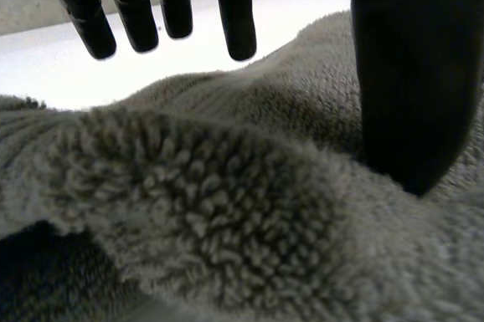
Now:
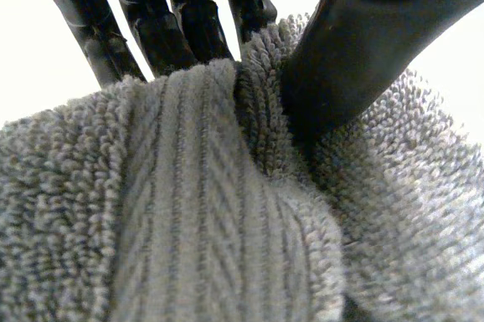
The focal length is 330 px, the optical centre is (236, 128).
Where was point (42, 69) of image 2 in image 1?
out of view
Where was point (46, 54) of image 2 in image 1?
out of view
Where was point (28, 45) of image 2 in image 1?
out of view
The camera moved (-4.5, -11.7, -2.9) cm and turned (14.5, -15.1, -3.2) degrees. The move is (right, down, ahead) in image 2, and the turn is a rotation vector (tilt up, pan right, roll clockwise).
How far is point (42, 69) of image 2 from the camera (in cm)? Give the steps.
In image 1: out of view, so can't triangulate
Depth ≈ 60.5 cm
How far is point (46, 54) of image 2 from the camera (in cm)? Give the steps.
In image 1: out of view, so can't triangulate
Depth ≈ 60.0 cm
